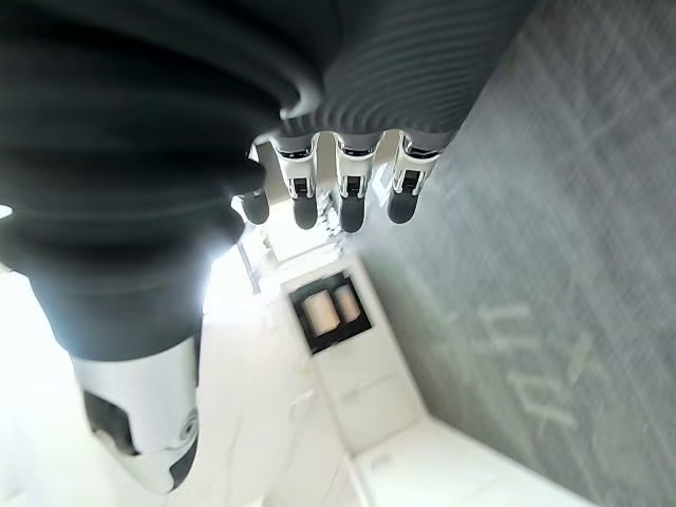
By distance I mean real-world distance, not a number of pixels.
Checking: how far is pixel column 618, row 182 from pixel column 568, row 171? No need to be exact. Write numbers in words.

twelve centimetres

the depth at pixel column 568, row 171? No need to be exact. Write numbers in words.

seventy-nine centimetres

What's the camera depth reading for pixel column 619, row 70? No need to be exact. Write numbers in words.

sixty-one centimetres

